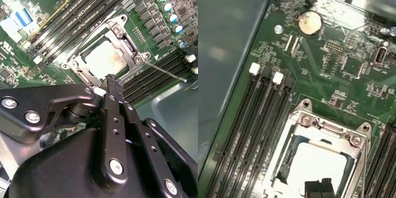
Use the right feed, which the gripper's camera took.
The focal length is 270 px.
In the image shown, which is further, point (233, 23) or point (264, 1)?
point (264, 1)

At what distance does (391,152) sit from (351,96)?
5.8cm

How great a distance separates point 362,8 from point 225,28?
0.412ft

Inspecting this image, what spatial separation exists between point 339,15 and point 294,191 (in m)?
0.156

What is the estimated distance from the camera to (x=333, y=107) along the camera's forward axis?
23.1cm

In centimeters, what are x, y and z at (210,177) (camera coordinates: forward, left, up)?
(23.5, 7.4, -6.8)

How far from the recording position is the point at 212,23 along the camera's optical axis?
145mm

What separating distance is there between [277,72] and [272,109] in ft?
0.117

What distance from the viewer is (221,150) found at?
0.765 feet

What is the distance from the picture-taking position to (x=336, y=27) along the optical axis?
0.230 m

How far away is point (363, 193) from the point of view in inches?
9.00

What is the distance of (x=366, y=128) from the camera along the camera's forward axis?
0.758 feet

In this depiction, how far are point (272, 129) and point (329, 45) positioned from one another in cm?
8.8

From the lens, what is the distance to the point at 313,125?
22.8 centimetres

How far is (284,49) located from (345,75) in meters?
0.057

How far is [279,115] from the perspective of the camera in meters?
0.230

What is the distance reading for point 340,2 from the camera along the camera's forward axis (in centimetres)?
22.9

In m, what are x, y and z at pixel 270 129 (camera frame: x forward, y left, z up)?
(0.231, 0.023, -0.026)

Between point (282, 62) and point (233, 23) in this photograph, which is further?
point (282, 62)

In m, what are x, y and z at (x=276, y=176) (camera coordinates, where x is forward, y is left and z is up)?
(0.228, 0.017, -0.065)
